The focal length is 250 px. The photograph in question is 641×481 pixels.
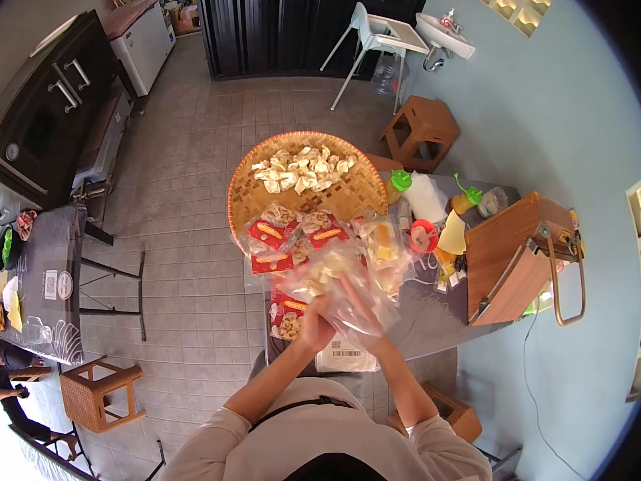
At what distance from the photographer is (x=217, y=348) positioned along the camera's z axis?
118.8 cm

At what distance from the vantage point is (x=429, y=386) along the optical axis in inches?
47.63

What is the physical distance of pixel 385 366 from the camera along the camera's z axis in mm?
357

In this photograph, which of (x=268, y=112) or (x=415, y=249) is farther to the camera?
(x=268, y=112)

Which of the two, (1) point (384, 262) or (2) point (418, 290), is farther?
(2) point (418, 290)

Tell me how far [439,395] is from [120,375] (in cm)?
187.1

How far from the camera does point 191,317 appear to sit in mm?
1198

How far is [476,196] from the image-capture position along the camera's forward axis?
0.692 m

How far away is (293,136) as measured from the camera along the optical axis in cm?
71.0

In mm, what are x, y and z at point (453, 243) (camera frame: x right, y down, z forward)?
(451, 8, 749)

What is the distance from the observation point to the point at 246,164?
0.670 meters

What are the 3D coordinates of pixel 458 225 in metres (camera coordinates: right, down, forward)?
(0.481, -0.056, 0.761)

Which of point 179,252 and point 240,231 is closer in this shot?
point 240,231

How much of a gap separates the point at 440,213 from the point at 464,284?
0.836 ft

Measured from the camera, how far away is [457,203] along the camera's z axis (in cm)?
77.2

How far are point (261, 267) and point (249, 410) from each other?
0.327 metres

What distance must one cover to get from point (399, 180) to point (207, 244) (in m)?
1.155

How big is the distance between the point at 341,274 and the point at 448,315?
51.0 cm

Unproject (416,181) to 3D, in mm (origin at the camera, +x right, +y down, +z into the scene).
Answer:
(322, -195, 763)

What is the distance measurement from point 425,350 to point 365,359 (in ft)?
0.759

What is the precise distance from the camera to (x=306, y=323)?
1.308 ft

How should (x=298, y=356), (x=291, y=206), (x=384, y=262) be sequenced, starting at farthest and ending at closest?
1. (x=291, y=206)
2. (x=384, y=262)
3. (x=298, y=356)

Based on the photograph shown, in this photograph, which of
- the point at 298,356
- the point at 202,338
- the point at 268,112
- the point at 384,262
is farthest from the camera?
the point at 268,112
